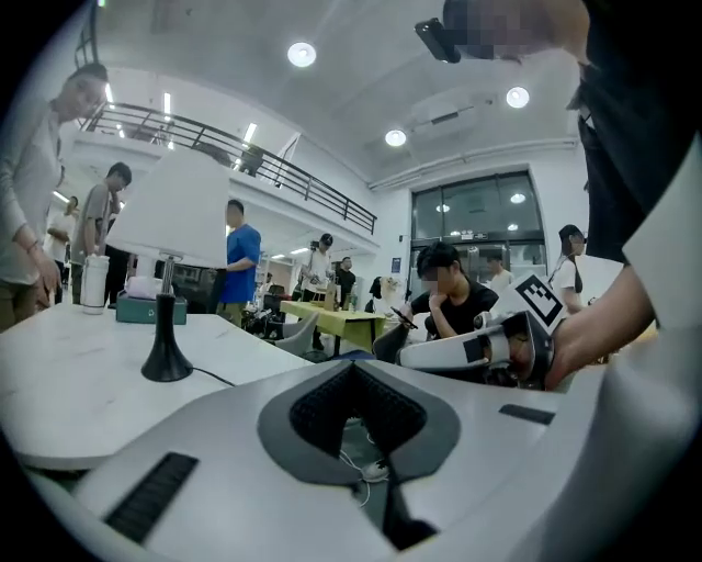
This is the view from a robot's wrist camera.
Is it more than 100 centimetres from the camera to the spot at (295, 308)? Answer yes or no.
yes

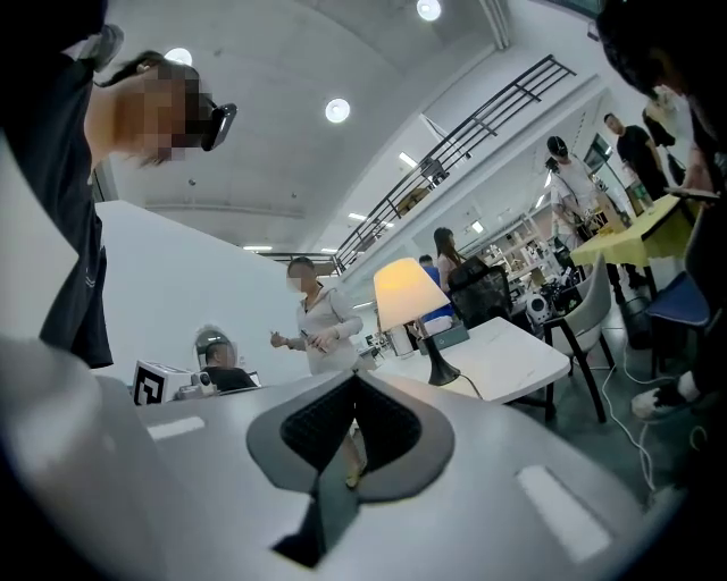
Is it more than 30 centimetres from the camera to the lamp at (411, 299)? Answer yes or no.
yes

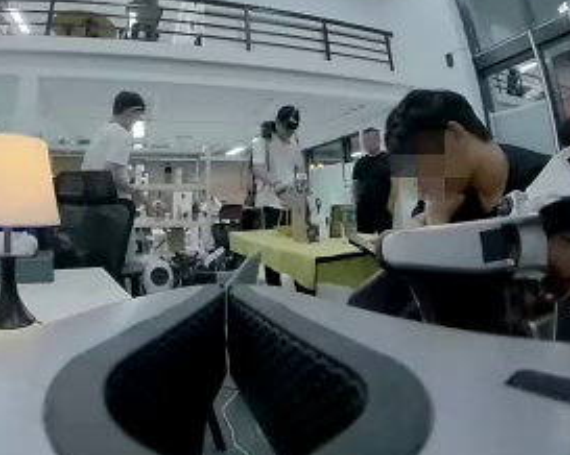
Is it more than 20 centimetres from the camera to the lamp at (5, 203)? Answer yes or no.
yes

